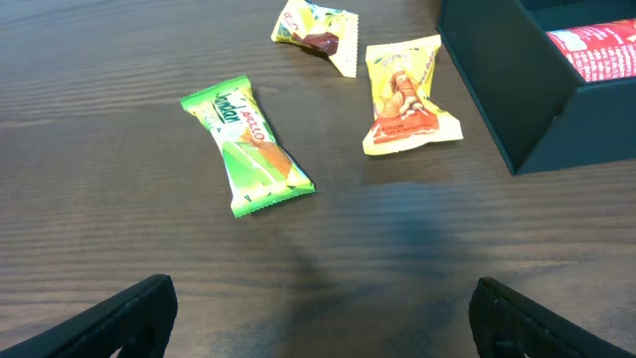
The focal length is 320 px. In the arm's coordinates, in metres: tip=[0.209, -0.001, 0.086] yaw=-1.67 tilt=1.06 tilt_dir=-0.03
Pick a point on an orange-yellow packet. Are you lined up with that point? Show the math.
Orange-yellow packet: at (402, 94)
Spot straight below the gripper: (338, 343)
Gap right in the picture ≈ 0.051 m
Gap up in the picture ≈ 0.151 m
Picture right, in the arm's axes = (cos(yaw), sin(yaw)) = (cos(-1.67), sin(-1.67)) = (-0.099, -0.995)
Picture up, in the arm's axes = (-sin(yaw), cos(yaw)) = (0.995, -0.099)
Move = gap right · picture right + gap up · picture up = 0.051 · (-0.099, -0.995) + 0.151 · (0.995, -0.099) = (0.145, -0.066) m
Goal = tip + move = (0.209, -0.001) + (0.145, -0.066) = (0.354, -0.067) m
Length of the move = √(0.145² + (-0.066)²) = 0.159 m
Lined up (within 0.02 m)? 0.159 ≥ 0.02, so no
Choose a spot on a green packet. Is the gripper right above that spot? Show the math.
Green packet: at (249, 145)
Spot straight below the gripper: (338, 343)
Gap right in the picture ≈ -0.057 m
Gap up in the picture ≈ 0.120 m
Picture right, in the arm's axes = (cos(yaw), sin(yaw)) = (cos(-1.67), sin(-1.67)) = (-0.099, -0.995)
Picture up, in the arm's axes = (-sin(yaw), cos(yaw)) = (0.995, -0.099)
Move = gap right · picture right + gap up · picture up = -0.057 · (-0.099, -0.995) + 0.120 · (0.995, -0.099) = (0.125, 0.045) m
Goal = tip + move = (0.209, -0.001) + (0.125, 0.045) = (0.334, 0.044) m
Length of the move = √(0.125² + 0.045²) = 0.133 m
Lined up (within 0.02 m)? 0.133 ≥ 0.02, so no
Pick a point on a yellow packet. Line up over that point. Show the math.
Yellow packet: at (316, 29)
Spot straight below the gripper: (338, 343)
Gap right in the picture ≈ -0.012 m
Gap up in the picture ≈ 0.249 m
Picture right, in the arm's axes = (cos(yaw), sin(yaw)) = (cos(-1.67), sin(-1.67)) = (-0.099, -0.995)
Picture up, in the arm's axes = (-sin(yaw), cos(yaw)) = (0.995, -0.099)
Move = gap right · picture right + gap up · picture up = -0.012 · (-0.099, -0.995) + 0.249 · (0.995, -0.099) = (0.249, -0.013) m
Goal = tip + move = (0.209, -0.001) + (0.249, -0.013) = (0.458, -0.014) m
Length of the move = √(0.249² + (-0.013)²) = 0.249 m
Lined up before moving (within 0.02 m)? 0.249 ≥ 0.02, so no
